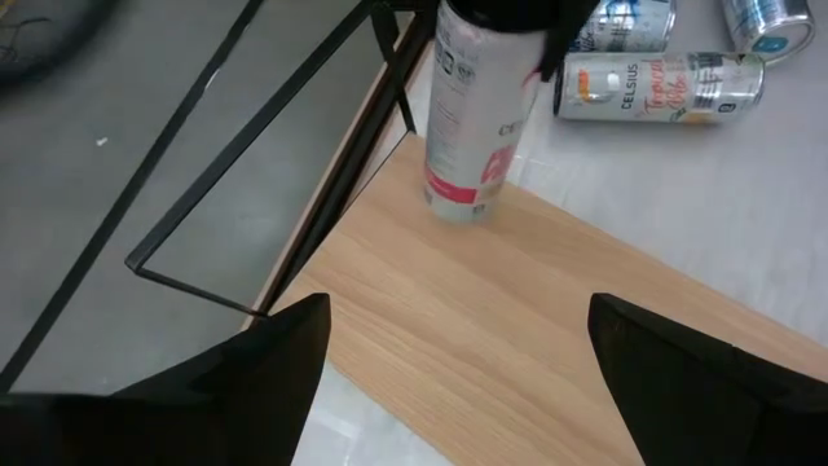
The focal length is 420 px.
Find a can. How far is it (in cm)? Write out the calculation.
Location: (668, 88)
Edges: (659, 53), (659, 121)
Apparent size = 121 - 53 = 68 px
Physical size ≈ 5.5 cm
Depth = focal length × physical size / apparent size = 420 × 5.5 / 68 = 34.0 cm
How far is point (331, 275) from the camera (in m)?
0.33
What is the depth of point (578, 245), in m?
0.31
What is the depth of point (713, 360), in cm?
6.8
